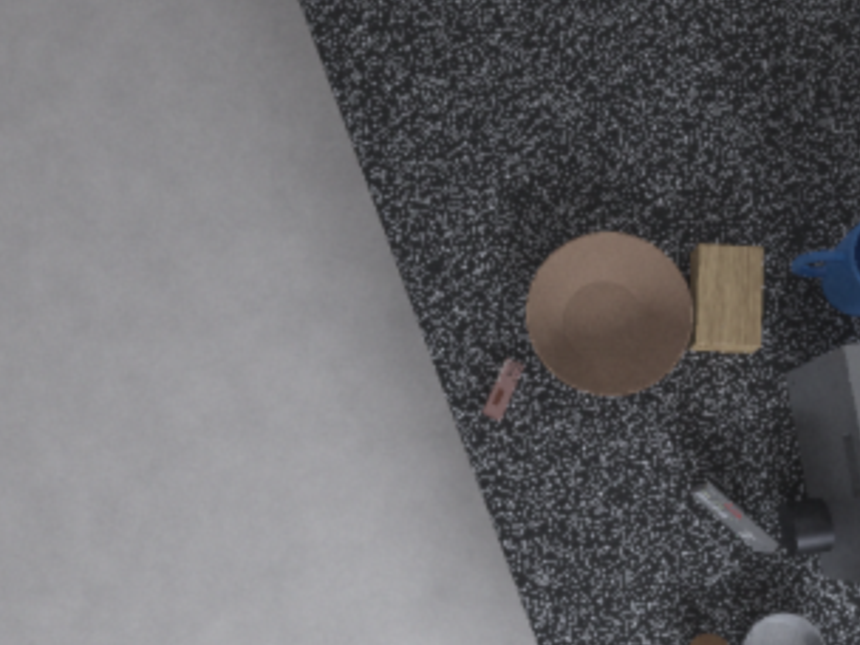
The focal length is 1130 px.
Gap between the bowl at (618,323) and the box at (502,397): 0.026 metres
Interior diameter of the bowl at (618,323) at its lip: 0.155 metres
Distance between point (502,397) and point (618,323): 0.137 metres
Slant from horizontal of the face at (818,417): 90 degrees
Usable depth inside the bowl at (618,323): 0.040 metres
